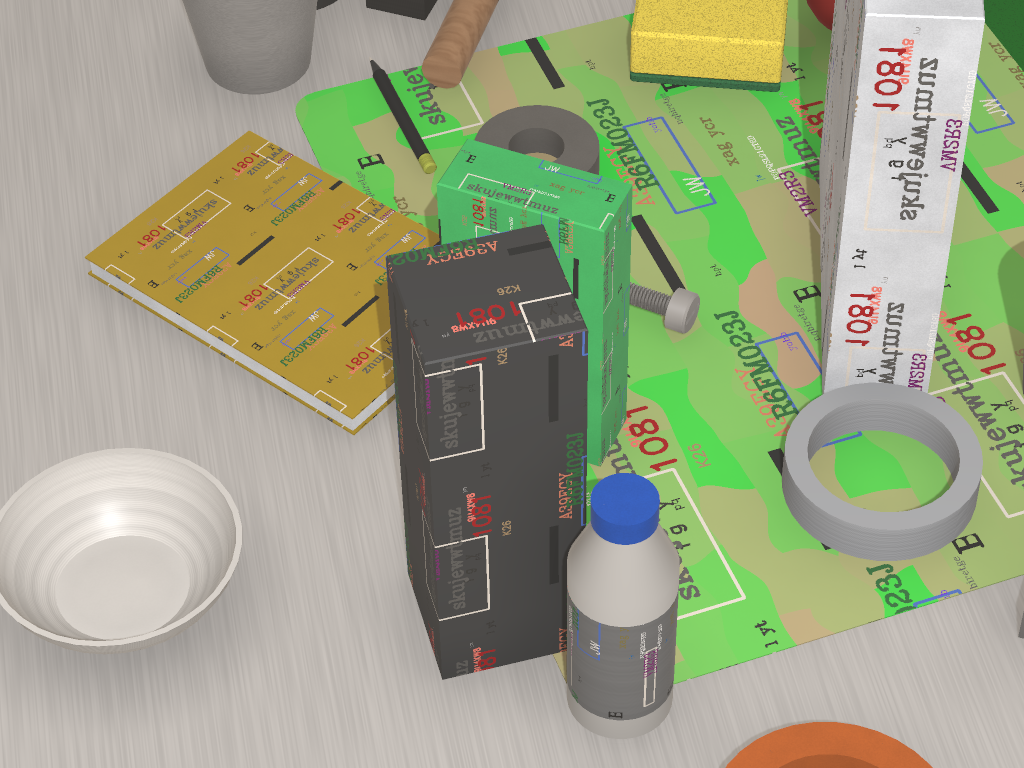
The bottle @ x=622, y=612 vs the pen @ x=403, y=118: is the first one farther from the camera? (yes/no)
No.

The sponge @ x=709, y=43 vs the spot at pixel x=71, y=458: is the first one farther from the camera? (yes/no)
Yes.

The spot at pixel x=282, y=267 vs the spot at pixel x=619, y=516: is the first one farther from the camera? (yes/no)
Yes.

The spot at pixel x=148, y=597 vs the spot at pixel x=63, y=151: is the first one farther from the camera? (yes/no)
No.

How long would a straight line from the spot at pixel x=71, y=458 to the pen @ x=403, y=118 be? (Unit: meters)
The segment joining the spot at pixel x=71, y=458 and the pen @ x=403, y=118 has a length of 0.33 m.

